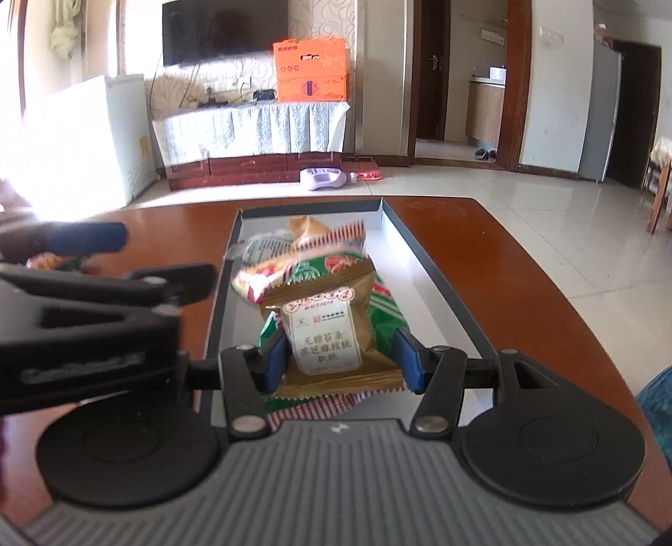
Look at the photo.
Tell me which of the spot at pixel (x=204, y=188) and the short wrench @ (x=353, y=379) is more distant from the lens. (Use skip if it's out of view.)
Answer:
skip
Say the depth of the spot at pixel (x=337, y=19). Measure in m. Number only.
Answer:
1.70
